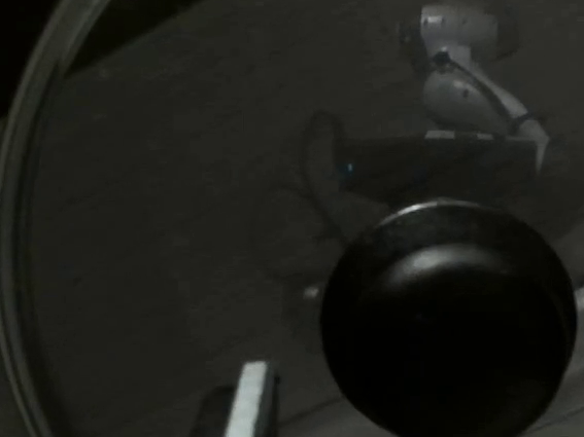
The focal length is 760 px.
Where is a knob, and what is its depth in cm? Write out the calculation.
Position in the image: (446, 335)
Opposite edges: (393, 433), (505, 211)
Size in pixels = sqrt((505 - 393)**2 + (433 - 211)**2) = 249 px
True size ~ 5.2 cm
Distance from the camera = focal length * true size / size in pixels = 760 * 5.2 / 249 = 15.9 cm
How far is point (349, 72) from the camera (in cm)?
20.9
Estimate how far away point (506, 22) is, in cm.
20.3
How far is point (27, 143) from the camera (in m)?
0.218
